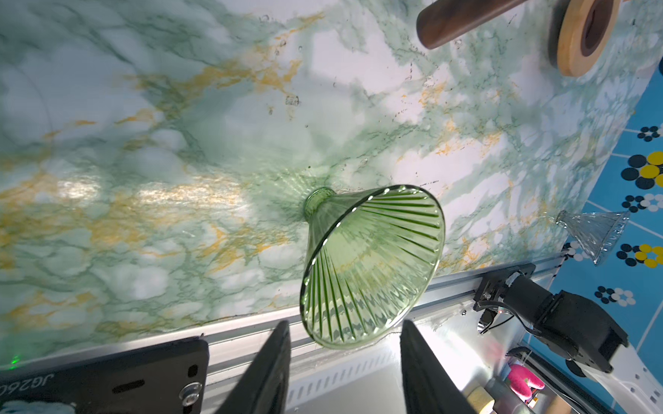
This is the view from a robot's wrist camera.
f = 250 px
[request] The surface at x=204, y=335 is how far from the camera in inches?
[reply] 7.9 in
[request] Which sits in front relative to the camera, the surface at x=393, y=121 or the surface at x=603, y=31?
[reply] the surface at x=393, y=121
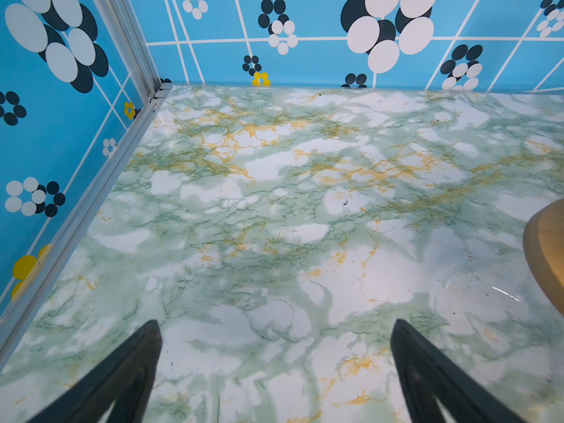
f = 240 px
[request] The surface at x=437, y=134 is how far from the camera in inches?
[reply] 14.8 in
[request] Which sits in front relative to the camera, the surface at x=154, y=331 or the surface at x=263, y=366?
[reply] the surface at x=154, y=331
